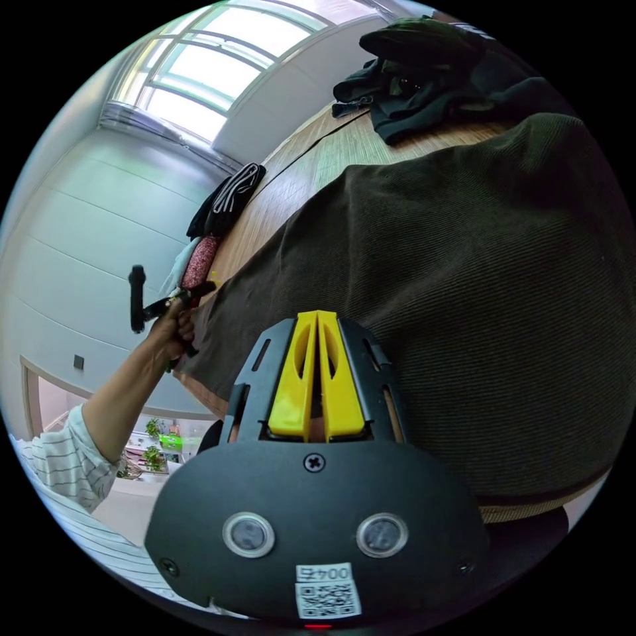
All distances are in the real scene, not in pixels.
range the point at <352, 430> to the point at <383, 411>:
1.5 cm
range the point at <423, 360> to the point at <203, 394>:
52.7 cm
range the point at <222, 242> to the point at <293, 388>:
104.7 cm
